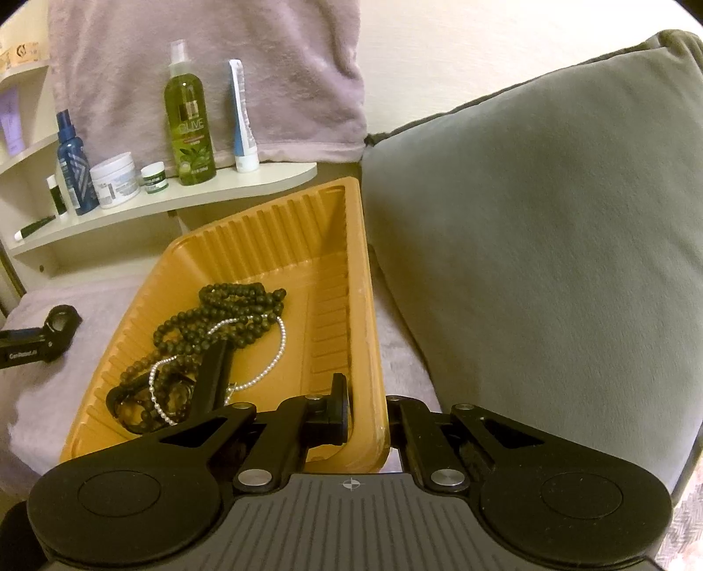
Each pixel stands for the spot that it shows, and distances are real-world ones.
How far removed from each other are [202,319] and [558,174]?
0.915ft

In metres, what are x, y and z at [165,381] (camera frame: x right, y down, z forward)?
(-0.129, 0.055, 0.200)

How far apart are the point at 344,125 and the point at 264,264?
19.7cm

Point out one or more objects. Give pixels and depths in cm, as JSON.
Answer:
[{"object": "ribbed orange plastic tray", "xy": [281, 229], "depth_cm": 28.0}]

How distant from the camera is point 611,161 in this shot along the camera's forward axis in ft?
0.37

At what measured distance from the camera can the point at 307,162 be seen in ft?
1.19

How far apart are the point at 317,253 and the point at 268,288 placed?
2.17 inches

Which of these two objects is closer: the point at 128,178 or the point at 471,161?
the point at 471,161

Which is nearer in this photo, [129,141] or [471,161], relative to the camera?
[471,161]

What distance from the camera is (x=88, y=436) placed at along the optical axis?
13.3cm

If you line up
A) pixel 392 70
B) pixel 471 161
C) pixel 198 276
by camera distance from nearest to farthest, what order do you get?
pixel 471 161
pixel 198 276
pixel 392 70

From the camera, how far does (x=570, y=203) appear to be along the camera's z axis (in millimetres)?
135

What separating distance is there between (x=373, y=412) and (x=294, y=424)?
1.11 inches

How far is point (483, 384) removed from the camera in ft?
0.63

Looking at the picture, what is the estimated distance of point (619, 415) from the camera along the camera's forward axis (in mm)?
122

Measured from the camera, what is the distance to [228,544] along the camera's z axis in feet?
0.12

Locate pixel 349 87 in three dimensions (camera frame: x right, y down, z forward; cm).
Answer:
(0.0, -25.1, 31.9)

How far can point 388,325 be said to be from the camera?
0.28 m
